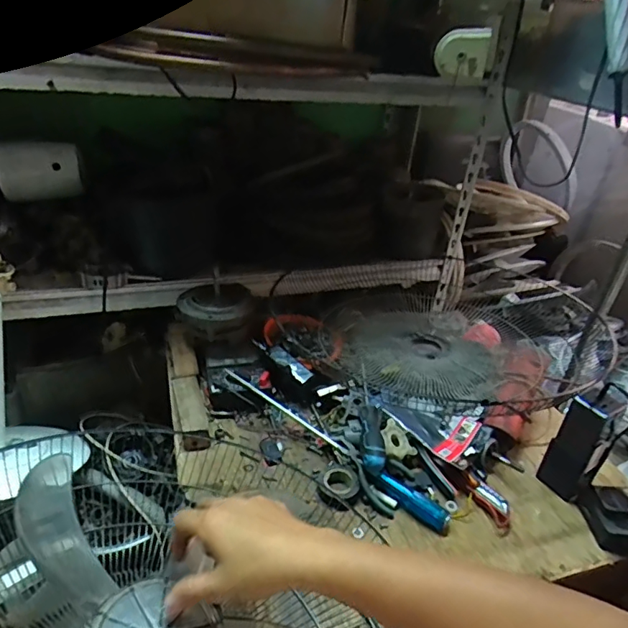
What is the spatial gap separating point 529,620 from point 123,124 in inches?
41.43

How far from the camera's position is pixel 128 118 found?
39.76 inches

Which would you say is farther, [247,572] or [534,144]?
[534,144]

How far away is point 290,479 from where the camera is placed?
0.693 meters

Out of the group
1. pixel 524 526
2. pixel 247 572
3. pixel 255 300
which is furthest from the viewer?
pixel 255 300

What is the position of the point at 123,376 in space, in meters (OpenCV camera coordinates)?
(-0.402, 0.131, 1.043)

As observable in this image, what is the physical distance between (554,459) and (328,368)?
36.4 cm

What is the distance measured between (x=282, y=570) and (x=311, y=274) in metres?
0.709

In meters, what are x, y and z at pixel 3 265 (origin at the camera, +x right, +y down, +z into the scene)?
(-0.494, -0.077, 0.784)

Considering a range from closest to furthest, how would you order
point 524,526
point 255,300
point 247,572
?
point 247,572 < point 524,526 < point 255,300

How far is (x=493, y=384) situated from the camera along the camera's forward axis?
2.647ft

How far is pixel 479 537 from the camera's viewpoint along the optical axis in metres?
0.646

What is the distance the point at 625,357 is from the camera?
1.144 metres

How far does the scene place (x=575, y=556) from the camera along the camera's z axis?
0.631m

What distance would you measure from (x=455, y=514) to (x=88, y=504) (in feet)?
2.071

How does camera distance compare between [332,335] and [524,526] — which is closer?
[524,526]

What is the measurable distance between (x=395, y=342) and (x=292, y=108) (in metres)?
0.677

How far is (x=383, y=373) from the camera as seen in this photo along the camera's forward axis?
815mm

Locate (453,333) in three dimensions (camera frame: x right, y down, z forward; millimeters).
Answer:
(284, 40, 1001)

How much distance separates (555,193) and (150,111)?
102.1cm

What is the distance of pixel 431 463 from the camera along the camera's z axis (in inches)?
28.22

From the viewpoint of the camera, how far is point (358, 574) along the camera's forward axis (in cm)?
35.0
